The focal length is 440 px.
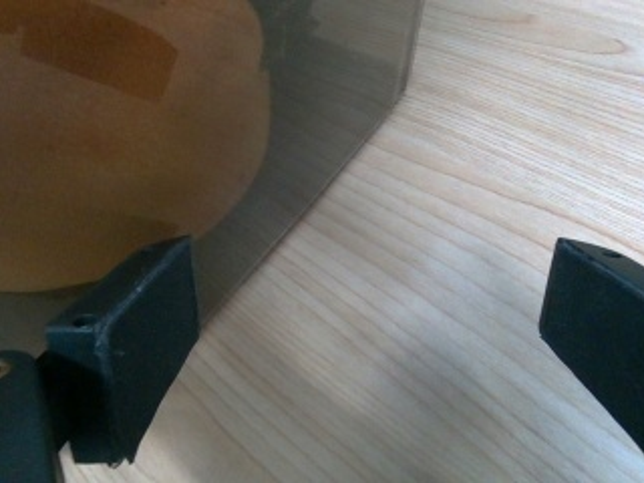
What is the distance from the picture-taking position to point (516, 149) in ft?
0.53

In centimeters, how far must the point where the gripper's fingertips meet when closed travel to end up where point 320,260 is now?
3.5

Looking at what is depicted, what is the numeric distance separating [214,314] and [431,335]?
0.07 m

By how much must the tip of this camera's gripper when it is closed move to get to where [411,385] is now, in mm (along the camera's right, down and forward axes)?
(15, 34, 9)

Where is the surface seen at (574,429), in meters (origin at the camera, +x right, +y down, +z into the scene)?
(0.064, 0.048, 0.110)

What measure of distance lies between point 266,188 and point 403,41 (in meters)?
0.08

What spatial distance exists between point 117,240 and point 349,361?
7.2 cm

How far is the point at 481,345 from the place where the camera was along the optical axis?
0.12m

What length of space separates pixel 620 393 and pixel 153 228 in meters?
0.09

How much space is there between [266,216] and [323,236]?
0.075 feet

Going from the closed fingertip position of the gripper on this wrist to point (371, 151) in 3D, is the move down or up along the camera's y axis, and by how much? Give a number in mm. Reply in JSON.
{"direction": "up", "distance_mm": 41}

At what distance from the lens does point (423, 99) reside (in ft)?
0.59

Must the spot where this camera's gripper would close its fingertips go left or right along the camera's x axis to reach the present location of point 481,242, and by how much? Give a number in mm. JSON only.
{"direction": "right", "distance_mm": 42}

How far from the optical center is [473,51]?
0.635ft

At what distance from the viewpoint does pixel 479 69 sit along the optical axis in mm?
187

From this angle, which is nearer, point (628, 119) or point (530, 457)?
point (530, 457)

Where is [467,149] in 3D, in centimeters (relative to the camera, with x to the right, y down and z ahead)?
(5.5, -3.4, 16.3)

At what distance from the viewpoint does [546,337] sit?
9.3cm

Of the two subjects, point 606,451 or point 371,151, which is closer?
point 606,451

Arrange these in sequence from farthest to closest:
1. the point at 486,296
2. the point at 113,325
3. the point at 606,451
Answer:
the point at 486,296
the point at 606,451
the point at 113,325

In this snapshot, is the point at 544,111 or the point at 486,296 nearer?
the point at 486,296

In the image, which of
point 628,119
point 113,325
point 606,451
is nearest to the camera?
point 113,325

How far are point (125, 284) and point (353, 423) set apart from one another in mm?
74

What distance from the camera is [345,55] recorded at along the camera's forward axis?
131mm

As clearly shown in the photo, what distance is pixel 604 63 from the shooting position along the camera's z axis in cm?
18.0

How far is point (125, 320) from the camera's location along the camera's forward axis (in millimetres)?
67

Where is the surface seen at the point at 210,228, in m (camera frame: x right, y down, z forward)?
(-0.029, -0.003, 0.114)
